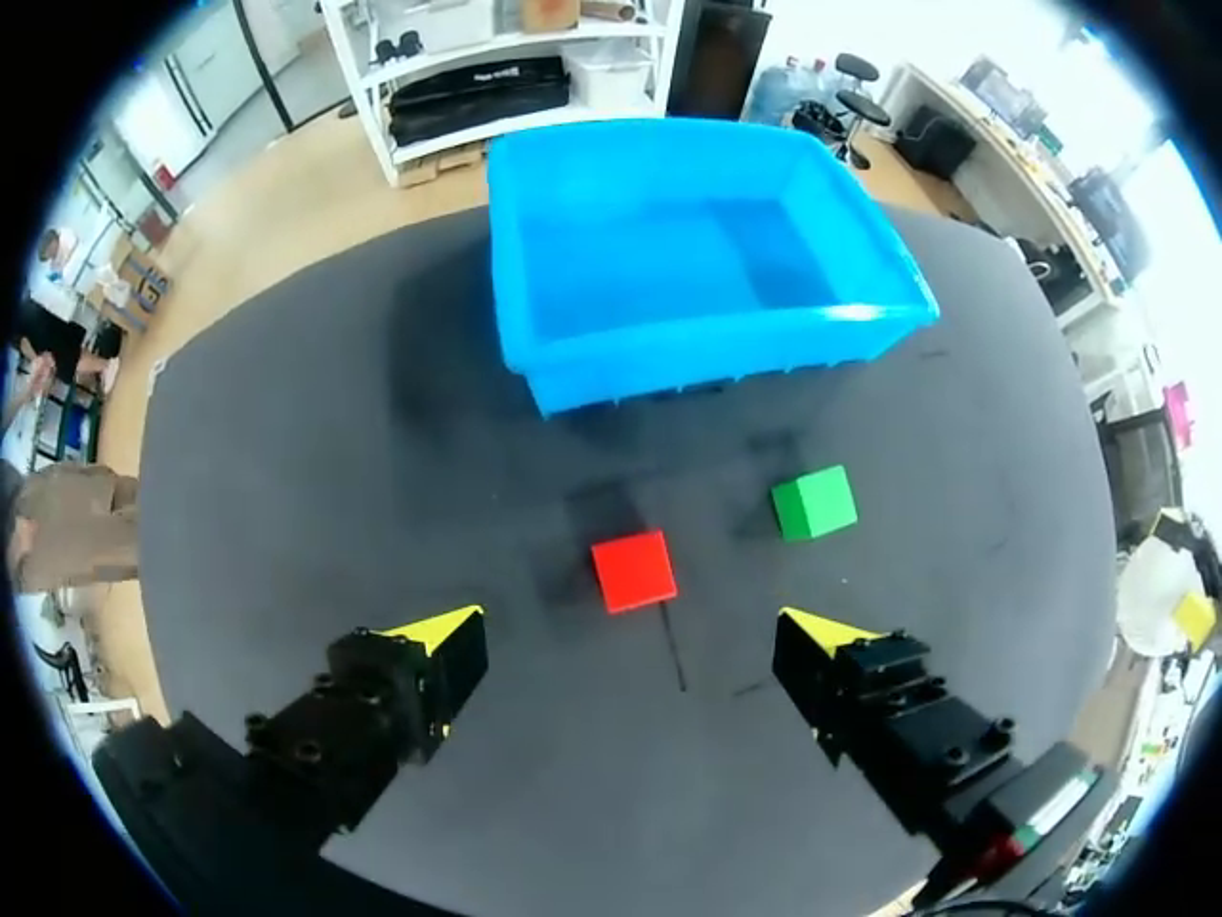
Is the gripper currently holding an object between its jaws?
No, the gripper is not holding anything.
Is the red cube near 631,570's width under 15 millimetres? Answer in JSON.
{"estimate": false}
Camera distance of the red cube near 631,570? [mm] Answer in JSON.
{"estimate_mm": 163}
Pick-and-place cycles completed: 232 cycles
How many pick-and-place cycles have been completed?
A total of 232 cycles have been completed.
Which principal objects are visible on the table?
A red cube, a green cube and a blue bin.
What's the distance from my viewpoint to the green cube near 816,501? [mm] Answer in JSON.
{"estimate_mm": 174}
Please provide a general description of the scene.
A two-jawed gripper with yellow-edged tips is positioned above a dark grey table bearing two coloured blocks and a large plastic bin. The surrounding room contains shelving, a cluttered workbench and stools. The view is strongly curved, as through a wide-angle lens.
